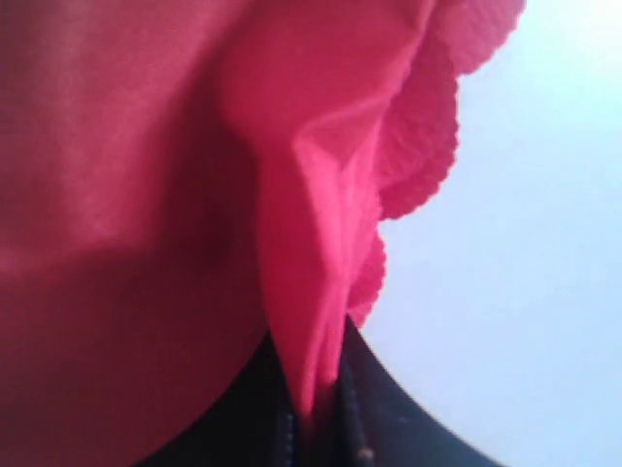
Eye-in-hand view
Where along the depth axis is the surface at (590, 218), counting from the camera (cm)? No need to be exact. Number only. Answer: 17
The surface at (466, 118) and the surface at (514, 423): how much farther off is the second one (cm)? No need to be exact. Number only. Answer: 5
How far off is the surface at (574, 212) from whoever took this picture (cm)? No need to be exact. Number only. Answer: 16
